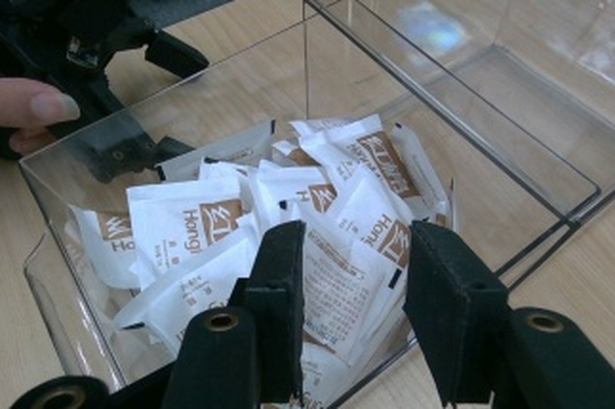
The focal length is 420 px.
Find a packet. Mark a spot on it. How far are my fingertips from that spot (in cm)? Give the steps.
Where the fingertips would meet: pixel (353, 252), depth ≈ 11.2 cm
Packet: pixel (191, 290), depth ≈ 16.1 cm
Forward = object depth − fingertip depth = 16.1 − 11.2 = 4.9 cm
Right of the fingertips ≈ -5.9 cm
Down from the fingertips ≈ 1.8 cm
Total distance = √(forward² + right² + down²) = √(4.9² + (-5.9)² + 1.8²) = 7.9 cm
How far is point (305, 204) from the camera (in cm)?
17.5
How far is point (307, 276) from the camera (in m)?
0.165
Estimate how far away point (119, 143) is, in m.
0.189
